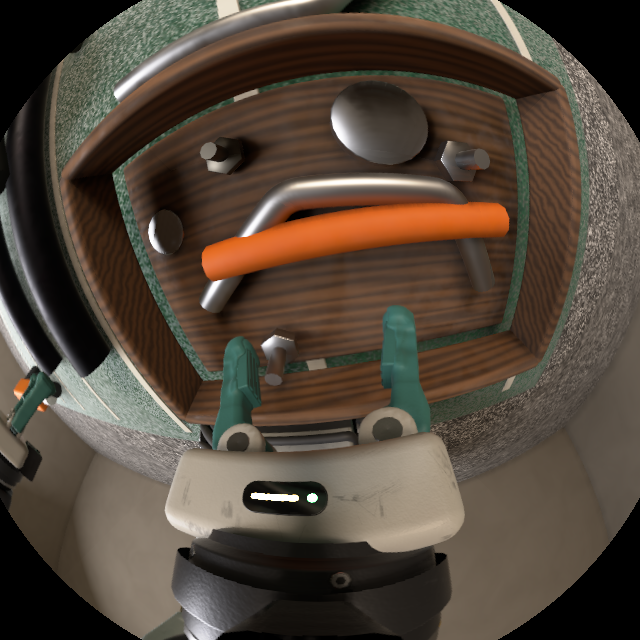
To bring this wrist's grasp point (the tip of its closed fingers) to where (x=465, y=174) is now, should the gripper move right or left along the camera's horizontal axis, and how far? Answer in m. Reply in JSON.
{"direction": "right", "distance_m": 0.163}

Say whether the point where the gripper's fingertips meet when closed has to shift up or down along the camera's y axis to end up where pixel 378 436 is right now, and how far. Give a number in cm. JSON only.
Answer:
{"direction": "down", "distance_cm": 2.5}

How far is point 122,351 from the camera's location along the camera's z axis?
0.352 meters

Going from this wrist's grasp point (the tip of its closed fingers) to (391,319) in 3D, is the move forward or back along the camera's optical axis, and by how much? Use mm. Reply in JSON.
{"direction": "back", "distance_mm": 21}

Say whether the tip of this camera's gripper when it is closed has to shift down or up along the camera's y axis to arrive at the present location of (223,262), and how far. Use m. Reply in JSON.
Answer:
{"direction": "up", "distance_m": 0.068}

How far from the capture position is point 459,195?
176mm

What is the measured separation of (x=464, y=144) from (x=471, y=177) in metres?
0.040

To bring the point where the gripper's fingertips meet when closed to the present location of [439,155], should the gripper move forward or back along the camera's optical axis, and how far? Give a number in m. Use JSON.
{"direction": "forward", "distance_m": 0.047}

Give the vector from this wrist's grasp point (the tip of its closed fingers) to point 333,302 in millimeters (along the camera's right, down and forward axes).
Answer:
(19, -32, 162)

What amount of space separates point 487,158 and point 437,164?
0.063 meters

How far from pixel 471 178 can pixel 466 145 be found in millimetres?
40

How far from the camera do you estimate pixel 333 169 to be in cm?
19.8

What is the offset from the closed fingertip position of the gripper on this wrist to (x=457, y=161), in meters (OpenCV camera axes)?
(0.148, -0.178, 0.037)

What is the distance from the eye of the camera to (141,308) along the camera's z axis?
0.709 feet

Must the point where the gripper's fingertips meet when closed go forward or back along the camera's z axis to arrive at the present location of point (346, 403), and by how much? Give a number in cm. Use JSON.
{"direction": "forward", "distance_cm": 12.0}

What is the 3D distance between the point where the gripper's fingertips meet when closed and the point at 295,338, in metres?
0.186

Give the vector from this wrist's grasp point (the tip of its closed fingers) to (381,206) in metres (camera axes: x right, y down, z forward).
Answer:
(0.063, -0.122, 0.071)

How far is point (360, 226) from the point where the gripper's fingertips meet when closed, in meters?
0.122

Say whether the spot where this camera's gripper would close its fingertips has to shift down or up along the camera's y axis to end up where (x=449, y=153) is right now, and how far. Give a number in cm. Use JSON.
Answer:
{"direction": "up", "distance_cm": 18.8}

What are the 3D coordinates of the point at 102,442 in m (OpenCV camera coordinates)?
(-1.836, 1.034, 0.990)
